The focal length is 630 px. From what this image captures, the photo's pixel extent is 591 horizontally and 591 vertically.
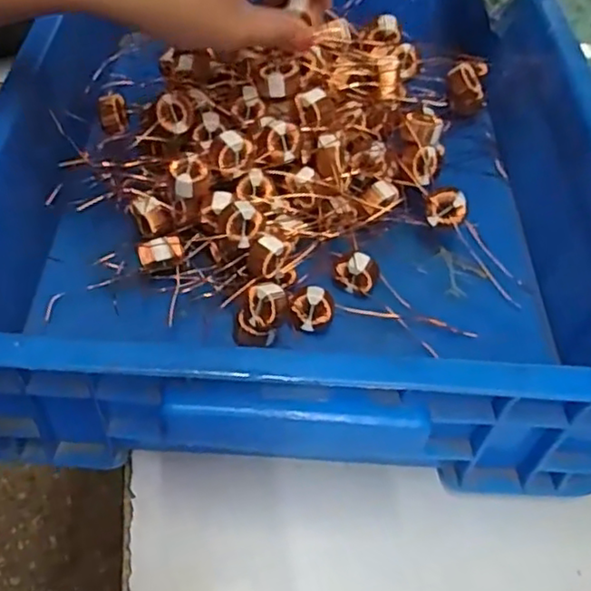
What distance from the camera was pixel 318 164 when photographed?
376 millimetres

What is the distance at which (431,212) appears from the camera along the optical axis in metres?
0.386

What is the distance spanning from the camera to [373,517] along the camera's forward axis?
11.73 inches

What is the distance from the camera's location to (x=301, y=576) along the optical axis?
27.6cm

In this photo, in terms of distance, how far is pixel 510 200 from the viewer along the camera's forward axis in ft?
1.452

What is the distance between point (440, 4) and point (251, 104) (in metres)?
0.254

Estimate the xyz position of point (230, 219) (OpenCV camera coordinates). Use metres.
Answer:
(-0.035, -0.039, 0.334)

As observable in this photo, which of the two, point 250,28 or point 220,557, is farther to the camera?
point 250,28

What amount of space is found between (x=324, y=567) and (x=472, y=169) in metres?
0.302

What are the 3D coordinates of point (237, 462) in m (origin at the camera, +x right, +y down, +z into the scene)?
(-0.030, 0.085, 0.311)

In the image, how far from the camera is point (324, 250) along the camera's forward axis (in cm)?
38.7

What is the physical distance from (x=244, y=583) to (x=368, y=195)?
0.759 feet

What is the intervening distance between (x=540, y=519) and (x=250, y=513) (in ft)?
0.455

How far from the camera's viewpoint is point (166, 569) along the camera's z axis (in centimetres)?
27.3

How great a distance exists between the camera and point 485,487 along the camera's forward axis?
311mm

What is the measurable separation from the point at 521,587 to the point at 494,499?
0.134 ft

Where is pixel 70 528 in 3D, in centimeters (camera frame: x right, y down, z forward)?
(-37.2, 38.4, 98.4)

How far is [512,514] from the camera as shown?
1.000 feet

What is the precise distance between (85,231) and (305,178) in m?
0.136
